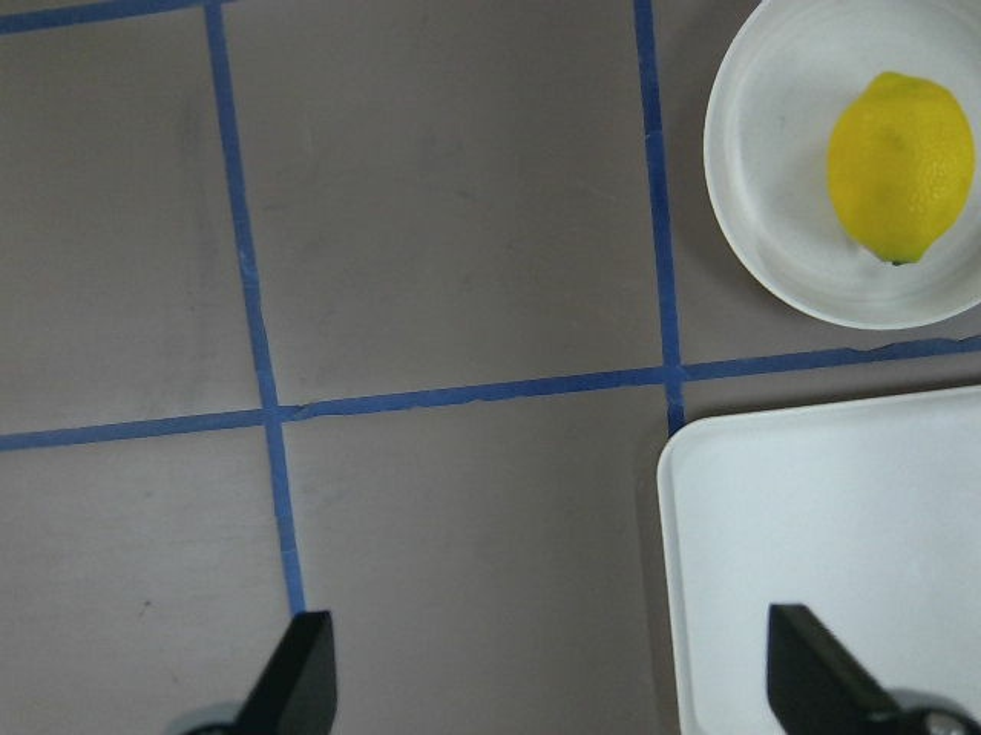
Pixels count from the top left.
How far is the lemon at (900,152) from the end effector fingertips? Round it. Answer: Approximately 30 cm.
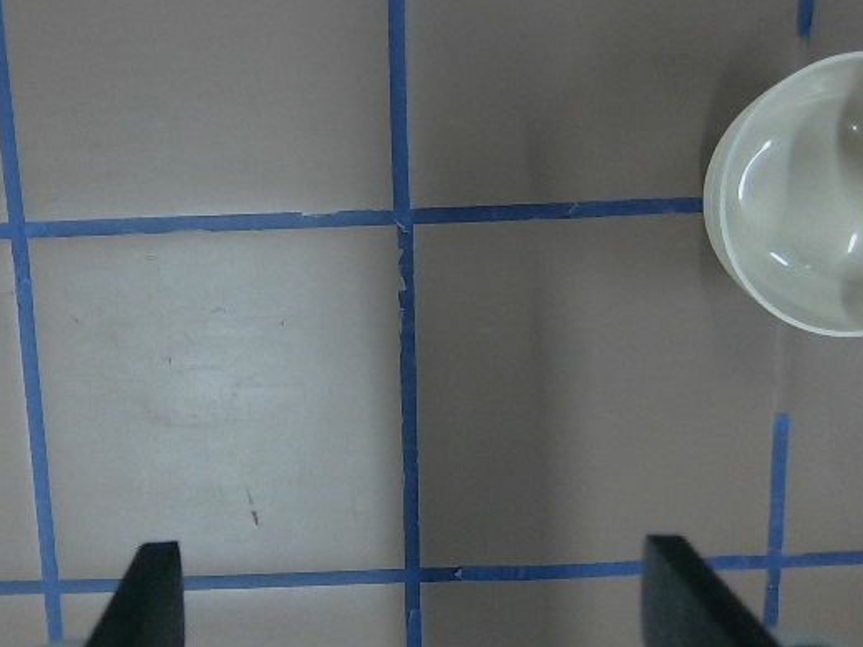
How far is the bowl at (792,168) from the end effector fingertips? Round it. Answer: Approximately 43 cm.
